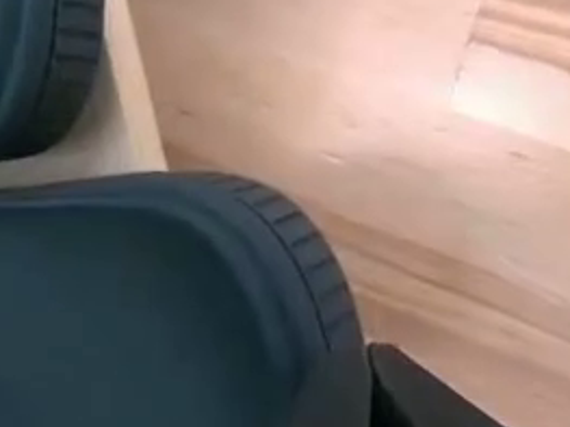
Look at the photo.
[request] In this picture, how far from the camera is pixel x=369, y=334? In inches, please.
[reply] 8 inches.
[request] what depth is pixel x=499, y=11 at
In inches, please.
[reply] 7 inches.
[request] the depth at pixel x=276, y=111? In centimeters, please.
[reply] 20 centimeters.
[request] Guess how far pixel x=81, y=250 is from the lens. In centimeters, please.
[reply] 16 centimeters.
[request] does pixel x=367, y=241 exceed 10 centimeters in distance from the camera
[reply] Yes.
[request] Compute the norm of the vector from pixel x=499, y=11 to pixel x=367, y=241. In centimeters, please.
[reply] 7 centimeters.
